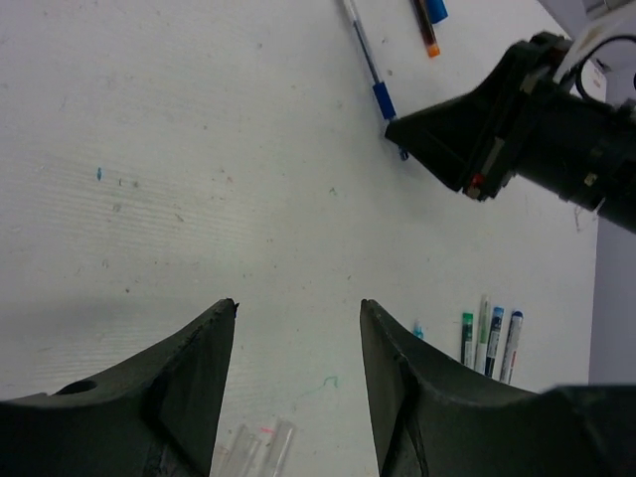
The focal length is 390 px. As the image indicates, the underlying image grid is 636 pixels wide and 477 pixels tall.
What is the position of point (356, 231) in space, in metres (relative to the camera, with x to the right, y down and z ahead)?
(0.026, -0.009, 0.315)

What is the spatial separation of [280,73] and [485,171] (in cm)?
15.6

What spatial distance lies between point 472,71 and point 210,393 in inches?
16.87

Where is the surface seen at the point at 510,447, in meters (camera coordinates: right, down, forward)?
(0.021, 0.023, 0.044)

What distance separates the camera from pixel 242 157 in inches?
9.98

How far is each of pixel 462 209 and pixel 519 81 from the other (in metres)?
0.200

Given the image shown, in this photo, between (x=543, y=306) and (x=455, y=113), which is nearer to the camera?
(x=455, y=113)

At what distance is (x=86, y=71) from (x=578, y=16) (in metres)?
0.672

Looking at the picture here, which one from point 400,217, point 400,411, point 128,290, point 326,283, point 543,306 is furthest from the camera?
point 543,306

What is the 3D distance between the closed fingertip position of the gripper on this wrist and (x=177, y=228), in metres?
0.117

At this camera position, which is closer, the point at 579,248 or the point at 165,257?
the point at 165,257

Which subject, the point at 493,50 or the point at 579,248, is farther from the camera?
the point at 579,248

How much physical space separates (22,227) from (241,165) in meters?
0.122

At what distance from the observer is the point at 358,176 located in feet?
1.037

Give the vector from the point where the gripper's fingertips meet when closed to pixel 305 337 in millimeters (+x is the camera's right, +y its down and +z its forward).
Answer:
(-6, 46, 138)

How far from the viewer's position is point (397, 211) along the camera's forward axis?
34.5 centimetres

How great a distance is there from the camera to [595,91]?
645mm

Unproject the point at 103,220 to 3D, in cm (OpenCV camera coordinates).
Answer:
(-11.7, -1.1, 20.5)

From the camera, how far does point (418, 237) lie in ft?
1.192

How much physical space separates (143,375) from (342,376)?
9.80 inches

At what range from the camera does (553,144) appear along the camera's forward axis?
23.0cm

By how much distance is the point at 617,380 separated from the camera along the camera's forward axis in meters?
0.640

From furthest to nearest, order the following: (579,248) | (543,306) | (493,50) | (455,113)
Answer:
(579,248)
(543,306)
(493,50)
(455,113)

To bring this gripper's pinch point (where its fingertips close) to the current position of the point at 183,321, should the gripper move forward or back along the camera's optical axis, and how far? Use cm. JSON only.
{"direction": "forward", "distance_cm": 8.3}

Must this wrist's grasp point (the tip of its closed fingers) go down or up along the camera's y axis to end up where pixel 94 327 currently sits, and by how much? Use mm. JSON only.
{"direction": "down", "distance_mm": 21}

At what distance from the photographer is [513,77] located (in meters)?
0.219

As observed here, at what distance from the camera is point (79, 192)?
19.8 centimetres
